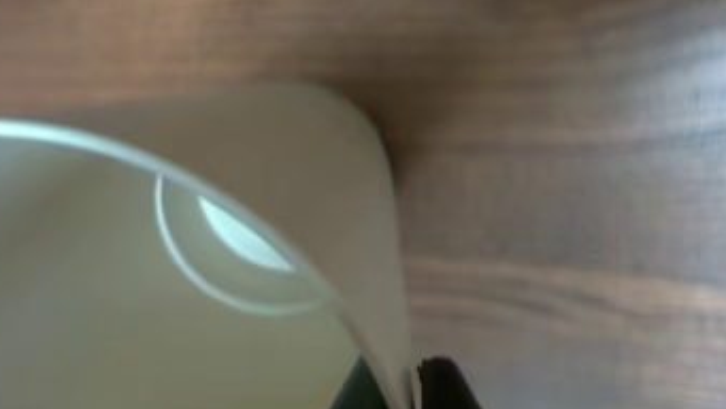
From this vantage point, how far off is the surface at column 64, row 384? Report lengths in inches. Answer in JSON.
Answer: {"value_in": 5.6}
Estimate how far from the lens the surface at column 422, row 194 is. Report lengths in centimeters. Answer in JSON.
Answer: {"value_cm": 23.8}
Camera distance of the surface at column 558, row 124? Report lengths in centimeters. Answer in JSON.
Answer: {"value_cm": 21.8}
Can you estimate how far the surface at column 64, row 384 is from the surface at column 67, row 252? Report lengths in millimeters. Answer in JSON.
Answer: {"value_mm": 27}
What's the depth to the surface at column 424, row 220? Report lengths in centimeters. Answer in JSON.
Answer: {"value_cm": 24.0}
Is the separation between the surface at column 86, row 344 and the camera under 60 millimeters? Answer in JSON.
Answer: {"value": false}
